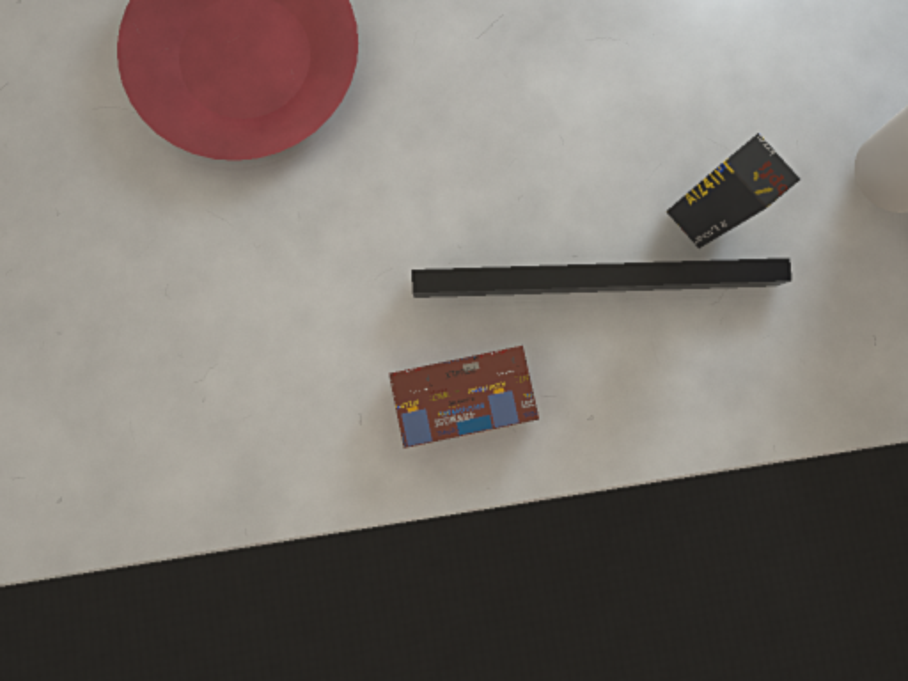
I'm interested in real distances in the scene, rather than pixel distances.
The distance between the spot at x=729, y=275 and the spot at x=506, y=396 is 15.8 cm.
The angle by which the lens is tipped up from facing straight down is 6°.
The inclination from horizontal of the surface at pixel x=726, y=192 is 90°.
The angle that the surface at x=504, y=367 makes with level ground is 0°.
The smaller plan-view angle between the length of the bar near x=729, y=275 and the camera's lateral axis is 2°.
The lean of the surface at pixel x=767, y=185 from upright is 90°.
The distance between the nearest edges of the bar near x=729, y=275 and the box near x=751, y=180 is 1.2 cm.
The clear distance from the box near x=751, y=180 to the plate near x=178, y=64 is 21.9 cm.
